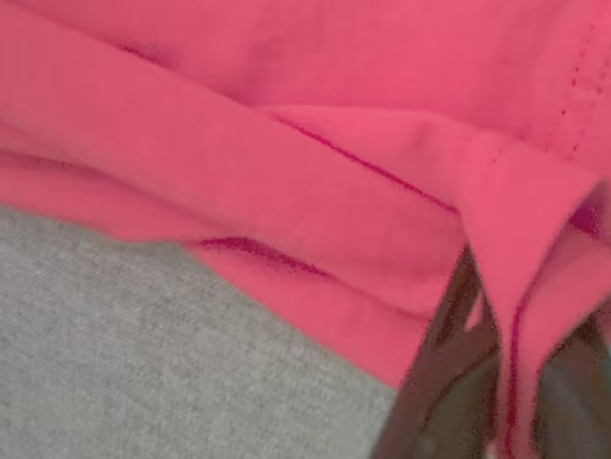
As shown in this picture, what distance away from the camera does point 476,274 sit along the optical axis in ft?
0.287

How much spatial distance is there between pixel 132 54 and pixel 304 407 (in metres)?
0.074

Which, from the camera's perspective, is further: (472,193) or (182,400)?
(182,400)

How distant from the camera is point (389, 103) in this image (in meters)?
0.116

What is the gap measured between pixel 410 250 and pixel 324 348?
33 millimetres

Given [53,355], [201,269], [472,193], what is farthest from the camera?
[53,355]

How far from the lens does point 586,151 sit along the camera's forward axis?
0.096m

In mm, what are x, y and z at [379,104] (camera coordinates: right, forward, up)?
(13, 117, 22)

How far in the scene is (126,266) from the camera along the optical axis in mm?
157

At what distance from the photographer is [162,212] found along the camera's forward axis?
5.56 inches

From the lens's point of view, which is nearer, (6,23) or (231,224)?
(231,224)

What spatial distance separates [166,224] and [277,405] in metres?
0.042

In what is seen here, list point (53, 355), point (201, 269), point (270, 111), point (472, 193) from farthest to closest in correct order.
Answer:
point (53, 355) → point (201, 269) → point (270, 111) → point (472, 193)

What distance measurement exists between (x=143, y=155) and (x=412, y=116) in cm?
5.2

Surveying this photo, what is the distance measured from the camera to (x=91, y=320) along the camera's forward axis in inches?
6.55

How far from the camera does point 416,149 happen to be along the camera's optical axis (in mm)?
106

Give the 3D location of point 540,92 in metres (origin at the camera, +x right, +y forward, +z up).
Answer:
(0.036, 0.100, 0.022)

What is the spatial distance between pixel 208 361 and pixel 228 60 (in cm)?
6.2

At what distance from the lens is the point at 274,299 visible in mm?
132

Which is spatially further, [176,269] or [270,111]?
[176,269]

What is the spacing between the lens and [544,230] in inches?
3.24

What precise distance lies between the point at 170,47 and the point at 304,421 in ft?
0.253

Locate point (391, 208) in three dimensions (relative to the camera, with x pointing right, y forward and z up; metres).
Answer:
(0.014, 0.111, 0.003)
